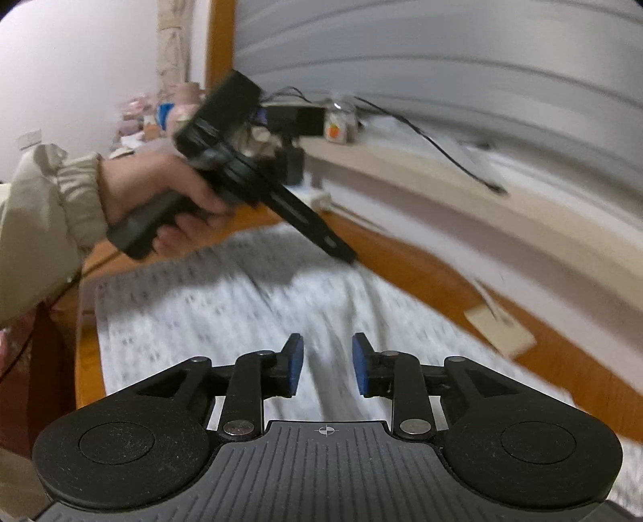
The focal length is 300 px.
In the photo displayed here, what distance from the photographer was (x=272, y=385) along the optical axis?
9.1 cm

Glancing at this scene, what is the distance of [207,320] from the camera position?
0.244 m

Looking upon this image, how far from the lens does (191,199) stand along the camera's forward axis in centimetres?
23.0

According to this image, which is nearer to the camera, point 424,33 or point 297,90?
point 424,33

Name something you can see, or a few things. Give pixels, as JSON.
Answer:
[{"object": "beige sleeve", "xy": [60, 201]}]

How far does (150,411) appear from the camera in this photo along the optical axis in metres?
0.057

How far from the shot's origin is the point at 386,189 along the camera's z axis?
1.402 ft

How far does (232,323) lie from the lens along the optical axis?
0.245m

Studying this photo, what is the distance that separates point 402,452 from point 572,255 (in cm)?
26.8

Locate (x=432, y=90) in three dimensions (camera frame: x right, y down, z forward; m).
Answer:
(0.156, -0.272, 0.368)

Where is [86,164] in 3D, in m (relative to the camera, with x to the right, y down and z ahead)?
(-0.210, -0.096, 0.187)

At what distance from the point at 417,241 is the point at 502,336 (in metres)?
0.189

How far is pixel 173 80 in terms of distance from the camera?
1210 mm

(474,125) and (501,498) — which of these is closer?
(501,498)

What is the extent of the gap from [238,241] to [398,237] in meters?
0.222

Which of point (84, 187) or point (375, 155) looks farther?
point (375, 155)

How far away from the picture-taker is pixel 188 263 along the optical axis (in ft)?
1.014

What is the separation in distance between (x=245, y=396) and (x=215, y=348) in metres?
0.166
